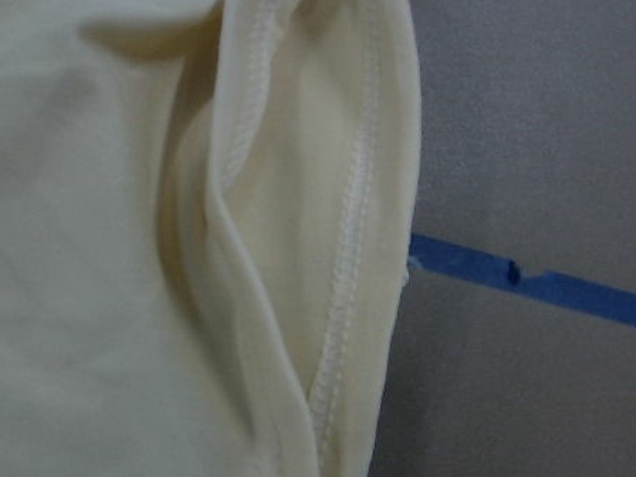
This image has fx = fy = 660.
Which object lies further away from the lens, point (284, 405) or point (467, 166)?
Point (467, 166).
Tell me the distance between point (173, 284) and point (467, 166). Roughly is fine.
Roughly 10 cm.
How far is point (108, 432) from me, looking through this camera? Roughly is fine.
Roughly 16 cm.
Does point (447, 263) or point (173, 284) sit farther from the camera?
Point (447, 263).
Is the gap between the camera and point (355, 61) smaller than 10 cm?
No.
Tell me the distance between the camera and point (156, 240). Roughly is fine.
Roughly 17 cm.
